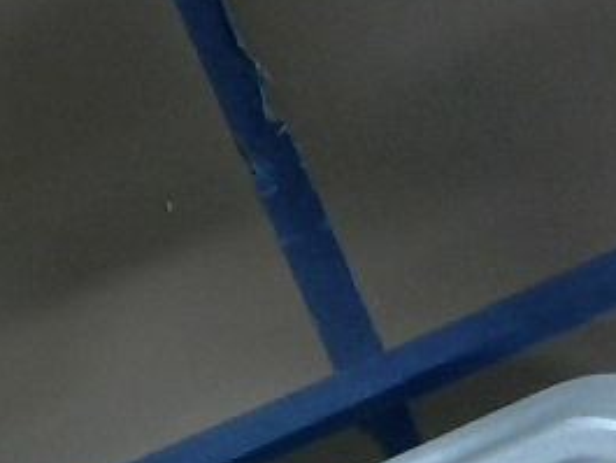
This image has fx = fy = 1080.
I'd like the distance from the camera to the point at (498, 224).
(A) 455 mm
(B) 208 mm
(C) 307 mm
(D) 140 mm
B
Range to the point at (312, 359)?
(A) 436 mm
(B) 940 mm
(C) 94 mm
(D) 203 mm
D
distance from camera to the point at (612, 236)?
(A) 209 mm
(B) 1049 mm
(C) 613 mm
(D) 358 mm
A
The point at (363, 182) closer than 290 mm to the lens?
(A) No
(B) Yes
B
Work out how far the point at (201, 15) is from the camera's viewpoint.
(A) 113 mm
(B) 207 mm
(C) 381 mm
B
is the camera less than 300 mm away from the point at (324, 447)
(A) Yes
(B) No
A
